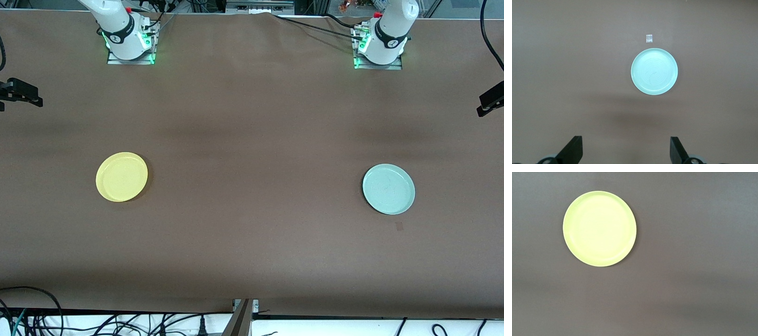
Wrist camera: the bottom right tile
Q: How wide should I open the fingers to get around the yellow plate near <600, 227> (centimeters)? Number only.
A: 18.6
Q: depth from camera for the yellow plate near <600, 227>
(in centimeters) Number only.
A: 51.5
